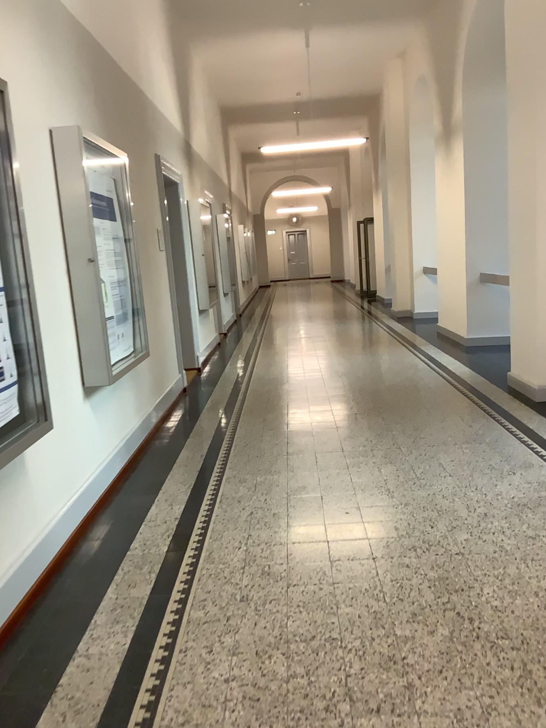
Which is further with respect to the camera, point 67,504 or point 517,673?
point 67,504

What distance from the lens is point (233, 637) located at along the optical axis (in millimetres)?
2460

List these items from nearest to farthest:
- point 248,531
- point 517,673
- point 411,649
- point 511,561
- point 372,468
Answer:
point 517,673 → point 411,649 → point 511,561 → point 248,531 → point 372,468

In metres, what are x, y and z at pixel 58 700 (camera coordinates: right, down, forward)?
(-0.72, 1.13, 2.18)

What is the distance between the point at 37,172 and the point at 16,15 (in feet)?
2.43

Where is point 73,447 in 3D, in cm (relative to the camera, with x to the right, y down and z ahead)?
(-109, 46, 355)

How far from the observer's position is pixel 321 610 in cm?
259

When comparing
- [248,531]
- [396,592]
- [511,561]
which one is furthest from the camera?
[248,531]

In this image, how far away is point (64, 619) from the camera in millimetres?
2666

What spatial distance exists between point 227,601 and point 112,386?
2.03 metres

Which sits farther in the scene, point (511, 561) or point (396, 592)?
point (511, 561)

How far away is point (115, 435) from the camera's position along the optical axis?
4387mm

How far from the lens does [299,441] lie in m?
4.81

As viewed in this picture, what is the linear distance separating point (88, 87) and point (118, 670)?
3.68m

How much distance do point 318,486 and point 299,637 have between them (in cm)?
153

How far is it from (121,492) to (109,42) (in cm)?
335

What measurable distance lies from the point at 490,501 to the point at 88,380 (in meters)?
2.37

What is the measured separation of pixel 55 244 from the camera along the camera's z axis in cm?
347

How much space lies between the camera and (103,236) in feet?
13.7

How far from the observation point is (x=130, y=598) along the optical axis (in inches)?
110

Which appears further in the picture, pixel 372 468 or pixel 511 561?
pixel 372 468

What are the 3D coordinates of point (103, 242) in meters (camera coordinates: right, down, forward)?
(-1.10, -0.79, 4.17)

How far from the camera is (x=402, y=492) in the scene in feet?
12.2
